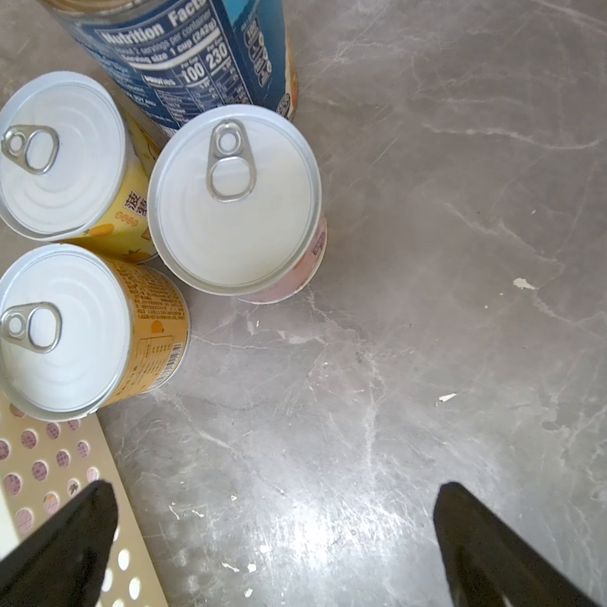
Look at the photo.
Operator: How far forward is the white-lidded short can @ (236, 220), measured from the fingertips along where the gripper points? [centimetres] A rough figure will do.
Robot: about 8 centimetres
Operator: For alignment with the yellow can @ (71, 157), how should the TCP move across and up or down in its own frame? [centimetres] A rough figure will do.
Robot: left 9 centimetres, up 7 centimetres
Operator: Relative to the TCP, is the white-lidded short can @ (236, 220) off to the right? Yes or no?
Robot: no
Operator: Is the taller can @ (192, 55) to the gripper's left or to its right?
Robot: left
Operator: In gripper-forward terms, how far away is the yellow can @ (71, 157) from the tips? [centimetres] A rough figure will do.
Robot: about 11 centimetres
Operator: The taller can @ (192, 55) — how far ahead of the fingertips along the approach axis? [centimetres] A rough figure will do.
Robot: about 8 centimetres
